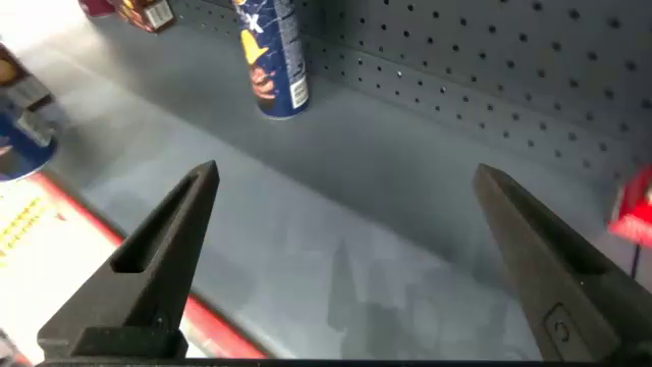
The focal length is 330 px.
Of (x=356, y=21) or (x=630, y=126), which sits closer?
(x=630, y=126)

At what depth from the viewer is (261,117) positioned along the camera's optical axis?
1.418 feet

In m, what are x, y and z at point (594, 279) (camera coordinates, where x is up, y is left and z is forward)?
(-0.022, -0.061, 0.074)

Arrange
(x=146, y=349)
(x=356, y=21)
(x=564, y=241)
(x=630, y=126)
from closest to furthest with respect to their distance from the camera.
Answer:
1. (x=146, y=349)
2. (x=564, y=241)
3. (x=630, y=126)
4. (x=356, y=21)

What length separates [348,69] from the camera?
1.355 feet

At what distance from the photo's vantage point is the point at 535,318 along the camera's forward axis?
3.46 inches

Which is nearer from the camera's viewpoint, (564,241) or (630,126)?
(564,241)

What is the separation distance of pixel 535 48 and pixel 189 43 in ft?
1.559

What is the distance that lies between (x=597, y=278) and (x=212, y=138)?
40.2cm

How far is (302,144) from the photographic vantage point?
40.3 cm

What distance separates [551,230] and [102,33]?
694 mm

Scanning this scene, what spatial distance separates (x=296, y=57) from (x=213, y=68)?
204 millimetres

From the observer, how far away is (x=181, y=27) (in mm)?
540

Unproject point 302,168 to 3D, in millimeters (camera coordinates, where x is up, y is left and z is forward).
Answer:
(17, 26, 382)

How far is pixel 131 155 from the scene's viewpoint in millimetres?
401

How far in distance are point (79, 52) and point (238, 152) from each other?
36.1 centimetres

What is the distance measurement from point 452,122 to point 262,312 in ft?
0.930

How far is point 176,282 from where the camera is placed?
8.7 cm

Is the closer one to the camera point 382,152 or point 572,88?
point 572,88

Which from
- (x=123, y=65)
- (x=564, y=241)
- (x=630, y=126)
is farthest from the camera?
(x=123, y=65)

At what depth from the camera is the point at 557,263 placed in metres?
0.079

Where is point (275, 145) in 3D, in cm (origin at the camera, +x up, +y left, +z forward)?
(4.6, 6.0, 40.5)

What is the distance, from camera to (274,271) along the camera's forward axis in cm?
31.3
